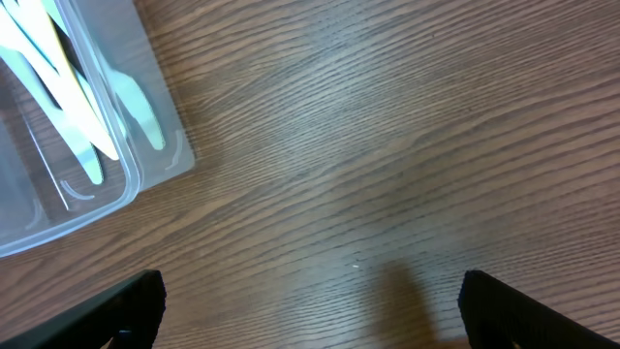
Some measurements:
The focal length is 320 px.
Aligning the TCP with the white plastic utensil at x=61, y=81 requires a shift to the left.
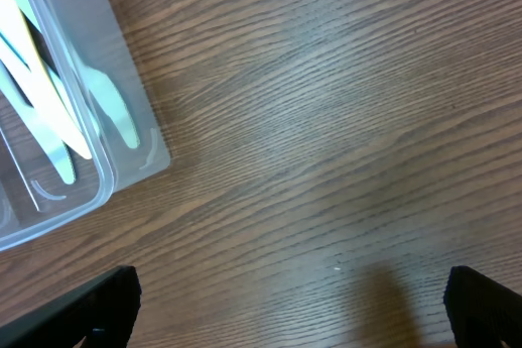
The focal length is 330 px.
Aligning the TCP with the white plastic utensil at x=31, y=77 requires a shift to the left.
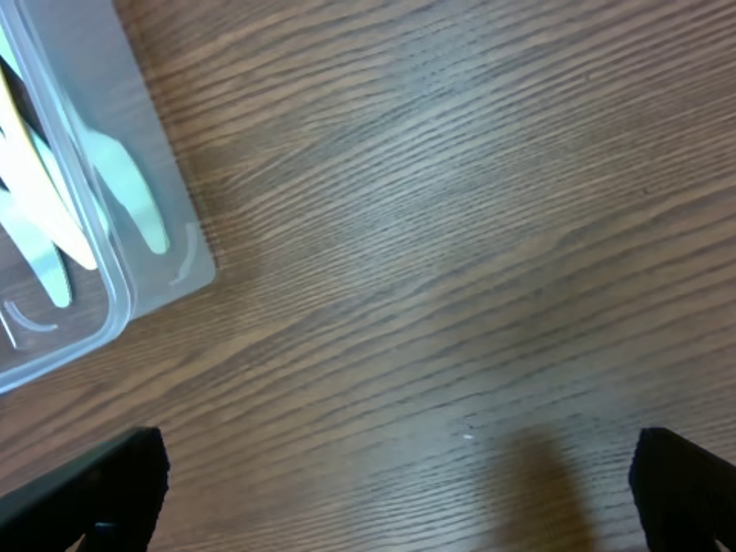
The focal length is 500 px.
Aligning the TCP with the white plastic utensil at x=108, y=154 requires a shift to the left.
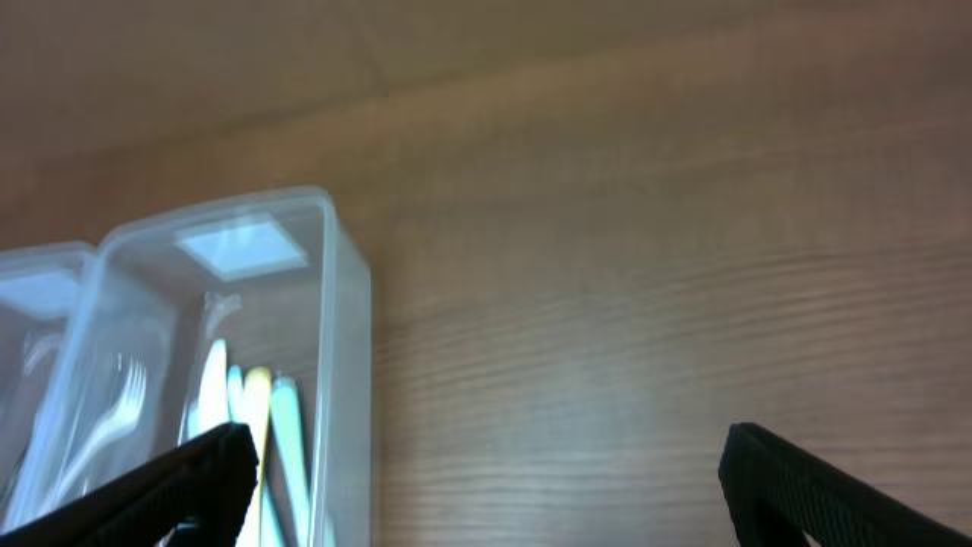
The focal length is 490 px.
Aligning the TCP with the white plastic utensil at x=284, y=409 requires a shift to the left.
